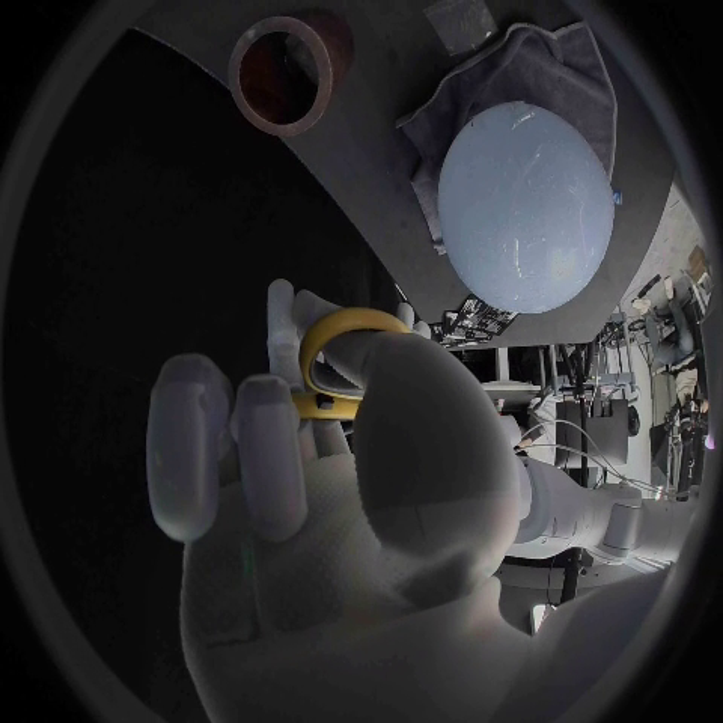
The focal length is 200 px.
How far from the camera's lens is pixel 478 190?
117 mm

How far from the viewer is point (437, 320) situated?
575 mm

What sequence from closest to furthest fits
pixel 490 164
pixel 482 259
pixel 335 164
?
pixel 490 164 < pixel 482 259 < pixel 335 164

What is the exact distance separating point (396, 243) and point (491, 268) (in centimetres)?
24.9

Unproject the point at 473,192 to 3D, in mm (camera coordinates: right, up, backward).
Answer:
(91, 105, -121)

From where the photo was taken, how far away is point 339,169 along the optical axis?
0.244m

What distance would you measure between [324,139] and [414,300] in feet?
1.246

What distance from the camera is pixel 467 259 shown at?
15.7 cm

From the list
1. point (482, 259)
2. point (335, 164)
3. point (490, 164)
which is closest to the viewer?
point (490, 164)

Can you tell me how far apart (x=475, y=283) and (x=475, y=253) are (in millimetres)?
31

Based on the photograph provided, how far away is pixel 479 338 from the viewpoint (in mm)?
593

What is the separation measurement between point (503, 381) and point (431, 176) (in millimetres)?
1602

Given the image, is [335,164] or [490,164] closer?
[490,164]

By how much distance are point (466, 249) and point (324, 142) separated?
0.713ft

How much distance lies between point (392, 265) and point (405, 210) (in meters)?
0.126

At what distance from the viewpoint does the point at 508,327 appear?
1.631ft

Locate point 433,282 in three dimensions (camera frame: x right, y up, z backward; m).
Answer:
(0.178, 0.146, -0.436)

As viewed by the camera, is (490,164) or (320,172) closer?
(490,164)

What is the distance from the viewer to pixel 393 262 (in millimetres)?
404

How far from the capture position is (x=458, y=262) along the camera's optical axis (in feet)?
0.570

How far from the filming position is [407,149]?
207 millimetres

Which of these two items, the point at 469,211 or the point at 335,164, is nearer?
the point at 469,211

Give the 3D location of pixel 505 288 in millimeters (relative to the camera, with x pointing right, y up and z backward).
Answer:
(130, 50, -144)
